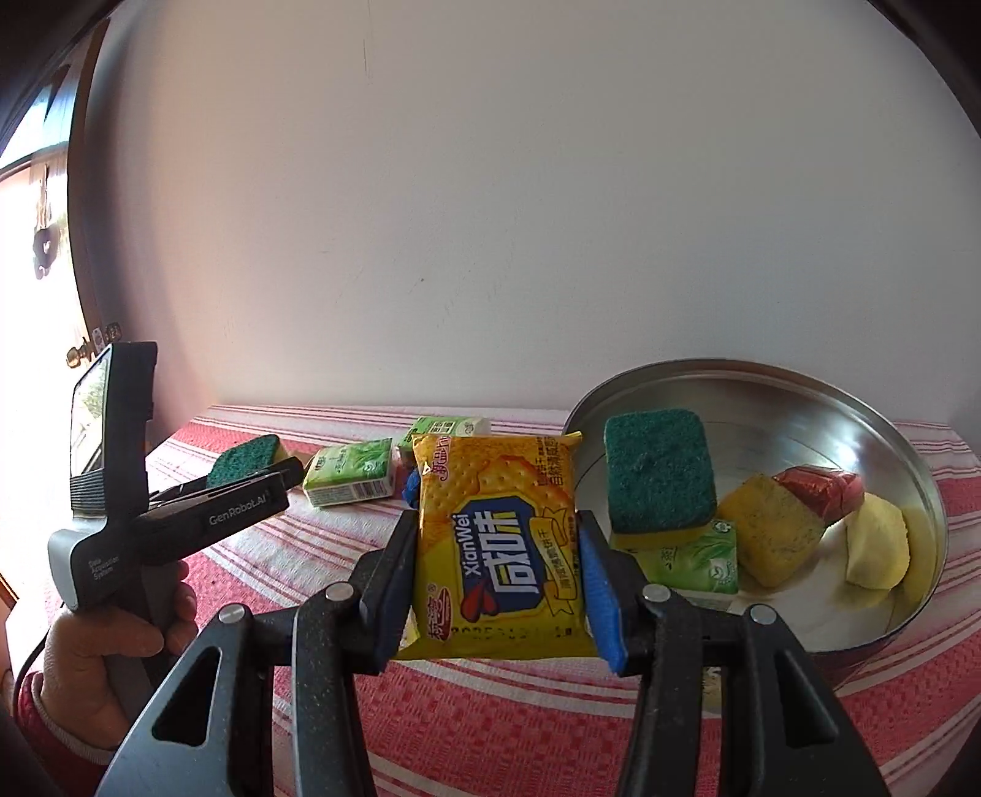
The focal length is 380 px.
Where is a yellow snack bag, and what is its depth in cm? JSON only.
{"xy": [498, 590], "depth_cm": 9.6}
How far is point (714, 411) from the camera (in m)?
0.290
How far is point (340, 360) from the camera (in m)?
0.433
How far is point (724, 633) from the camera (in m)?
0.063
